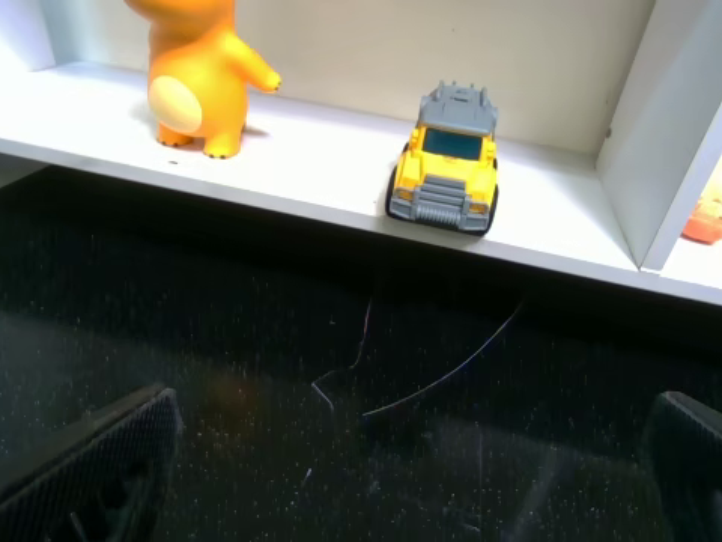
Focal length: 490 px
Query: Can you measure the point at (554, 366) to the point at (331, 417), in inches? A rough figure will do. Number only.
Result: 6
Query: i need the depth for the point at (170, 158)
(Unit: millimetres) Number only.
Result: 343
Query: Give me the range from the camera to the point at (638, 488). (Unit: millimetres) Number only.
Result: 263
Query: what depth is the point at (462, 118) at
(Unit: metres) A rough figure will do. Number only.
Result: 0.27
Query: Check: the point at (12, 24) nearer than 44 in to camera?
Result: Yes.
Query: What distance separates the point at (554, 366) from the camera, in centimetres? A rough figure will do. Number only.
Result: 34
